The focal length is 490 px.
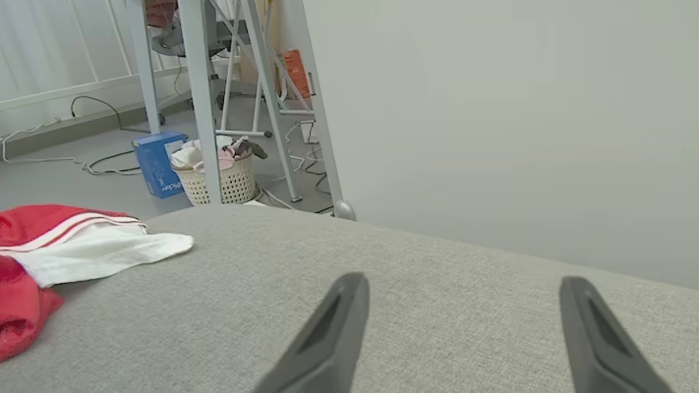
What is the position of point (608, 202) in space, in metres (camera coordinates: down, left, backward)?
(0.005, -0.285, -0.497)

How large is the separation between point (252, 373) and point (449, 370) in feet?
0.362

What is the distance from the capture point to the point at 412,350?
0.266 metres

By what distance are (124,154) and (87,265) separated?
2187mm

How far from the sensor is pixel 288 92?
318.2 cm

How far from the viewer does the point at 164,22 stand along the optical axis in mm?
2544

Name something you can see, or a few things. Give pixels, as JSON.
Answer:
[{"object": "small basket", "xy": [230, 180]}]

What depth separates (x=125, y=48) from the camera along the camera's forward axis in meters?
3.086

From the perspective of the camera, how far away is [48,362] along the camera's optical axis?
0.334 metres

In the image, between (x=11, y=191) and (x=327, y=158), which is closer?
(x=327, y=158)

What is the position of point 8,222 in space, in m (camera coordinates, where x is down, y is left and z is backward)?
(0.024, 0.279, -0.454)

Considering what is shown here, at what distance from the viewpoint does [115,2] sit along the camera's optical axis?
3.017 meters

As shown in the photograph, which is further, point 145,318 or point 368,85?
point 368,85

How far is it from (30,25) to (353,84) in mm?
2682

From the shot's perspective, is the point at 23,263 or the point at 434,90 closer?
the point at 23,263

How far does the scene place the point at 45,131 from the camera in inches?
110.62

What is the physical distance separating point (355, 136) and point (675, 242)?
46.8 centimetres

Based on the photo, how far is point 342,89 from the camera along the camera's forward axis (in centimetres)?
74.0
